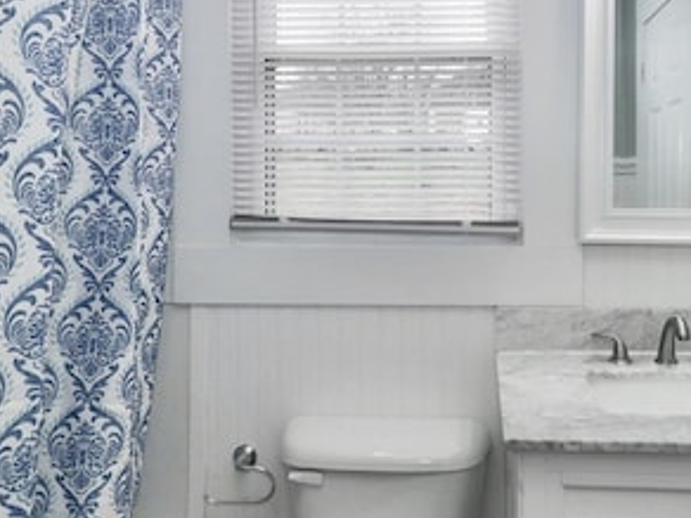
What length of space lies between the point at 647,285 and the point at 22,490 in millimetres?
1345

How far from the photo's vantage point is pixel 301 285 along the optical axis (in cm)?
190

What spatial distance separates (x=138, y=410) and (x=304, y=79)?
0.85m

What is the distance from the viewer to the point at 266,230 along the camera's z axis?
6.29ft

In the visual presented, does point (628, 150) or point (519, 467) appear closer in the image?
point (519, 467)

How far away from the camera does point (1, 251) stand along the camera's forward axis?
1127mm

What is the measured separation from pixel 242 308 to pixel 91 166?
0.60 meters

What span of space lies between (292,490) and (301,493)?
4cm

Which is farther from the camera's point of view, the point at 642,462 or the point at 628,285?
the point at 628,285

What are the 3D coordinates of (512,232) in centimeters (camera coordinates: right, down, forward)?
(41, -6, 181)

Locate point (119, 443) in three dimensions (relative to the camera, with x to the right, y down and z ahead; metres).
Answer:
(-0.40, 0.33, 1.49)

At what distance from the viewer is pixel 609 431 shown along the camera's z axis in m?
1.26

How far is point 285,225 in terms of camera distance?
190 centimetres

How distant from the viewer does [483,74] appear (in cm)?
181

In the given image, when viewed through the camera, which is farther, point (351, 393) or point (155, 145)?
point (351, 393)

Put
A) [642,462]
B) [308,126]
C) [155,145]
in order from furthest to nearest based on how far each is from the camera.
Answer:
[308,126]
[155,145]
[642,462]

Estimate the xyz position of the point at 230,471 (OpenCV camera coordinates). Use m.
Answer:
(-0.27, 0.52, 1.97)

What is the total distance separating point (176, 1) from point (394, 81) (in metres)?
0.53

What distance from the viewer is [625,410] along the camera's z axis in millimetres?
1601

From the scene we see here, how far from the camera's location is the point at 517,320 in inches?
71.7

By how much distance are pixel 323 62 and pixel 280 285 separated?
21.8 inches

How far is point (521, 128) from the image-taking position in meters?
1.79

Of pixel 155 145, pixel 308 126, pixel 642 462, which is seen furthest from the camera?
pixel 308 126
